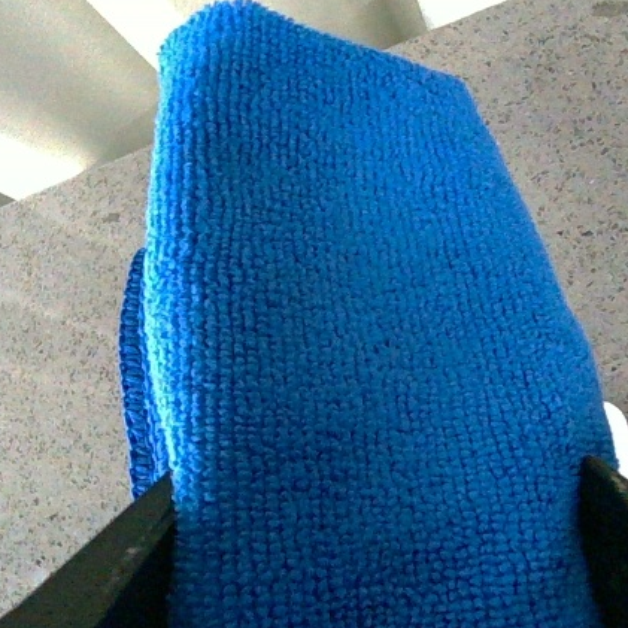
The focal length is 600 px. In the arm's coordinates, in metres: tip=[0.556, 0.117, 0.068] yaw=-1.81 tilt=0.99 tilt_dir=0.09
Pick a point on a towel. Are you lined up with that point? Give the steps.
Towel: at (345, 375)
Going straight down, the gripper lands at: (380, 478)
Offset right in the image: about 0.001 m
Offset up in the image: about 0.012 m
Image right, in the arm's axes = (cos(yaw), sin(yaw)) = (cos(-1.81), sin(-1.81)) = (-0.237, -0.972)
Image up, in the arm's axes = (-sin(yaw), cos(yaw)) = (0.972, -0.237)
Move = offset right * image right + offset up * image up = 0.001 * (-0.237, -0.972) + 0.012 * (0.972, -0.237) = (0.011, -0.004) m
Target = tip + move = (0.556, 0.117) + (0.011, -0.004) = (0.567, 0.113) m
Distance to move = sqrt(0.011^2 + (-0.004)^2) = 0.012 m
Lined up (within 0.02 m)? 0.012 < 0.02, so yes
